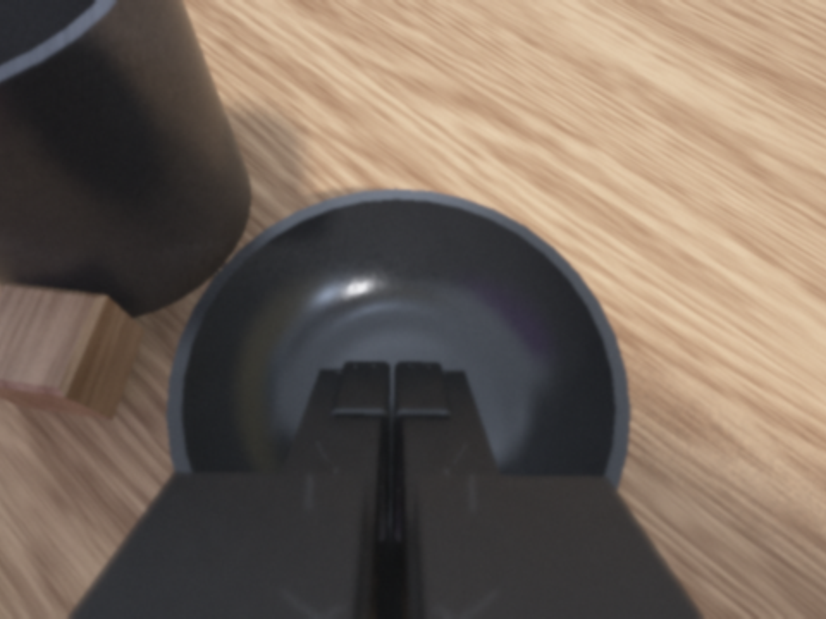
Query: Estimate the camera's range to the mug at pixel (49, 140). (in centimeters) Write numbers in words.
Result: nine centimetres
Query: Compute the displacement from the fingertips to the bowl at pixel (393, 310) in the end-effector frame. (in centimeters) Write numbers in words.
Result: right by zero centimetres, then up by two centimetres, then forward by three centimetres
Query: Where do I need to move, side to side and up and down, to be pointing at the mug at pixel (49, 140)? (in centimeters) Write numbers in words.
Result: left by six centimetres, then up by six centimetres
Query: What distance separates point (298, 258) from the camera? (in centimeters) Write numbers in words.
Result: fourteen centimetres
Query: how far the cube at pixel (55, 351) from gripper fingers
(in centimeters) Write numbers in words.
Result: seven centimetres
